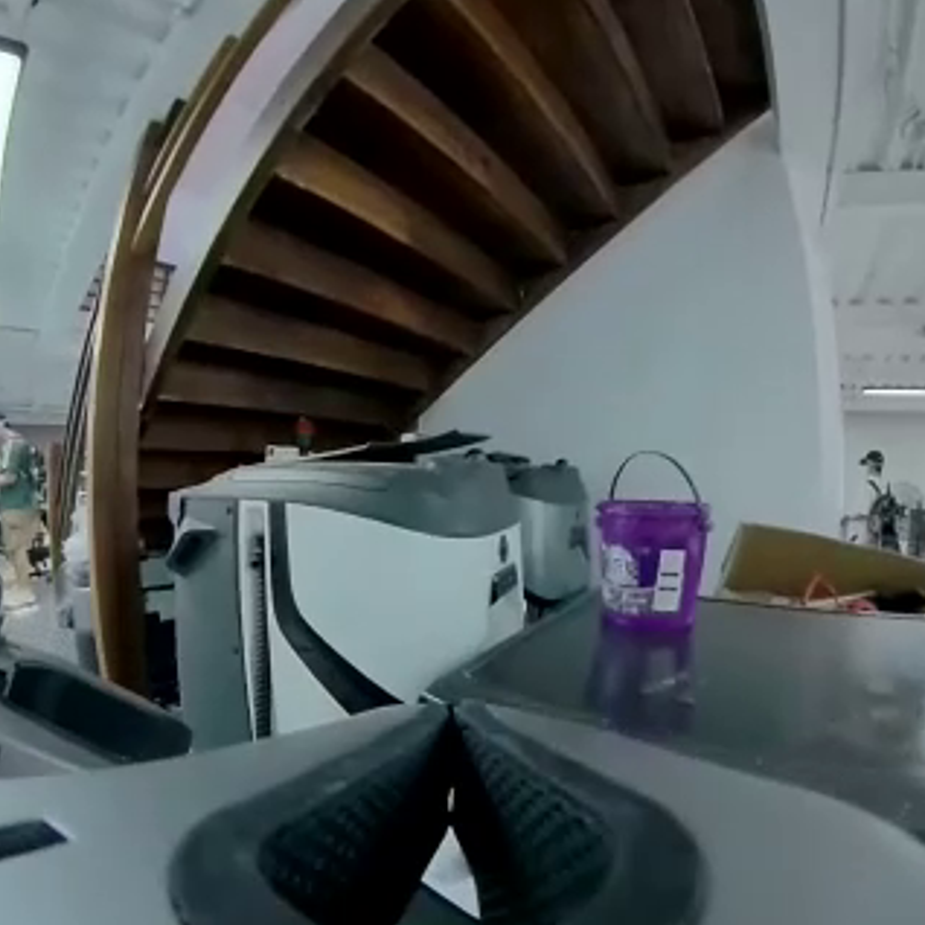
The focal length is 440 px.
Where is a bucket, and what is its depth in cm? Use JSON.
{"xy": [653, 545], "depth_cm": 54.7}
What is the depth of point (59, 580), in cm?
147.2
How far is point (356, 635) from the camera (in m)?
0.628
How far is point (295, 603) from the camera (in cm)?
65.2
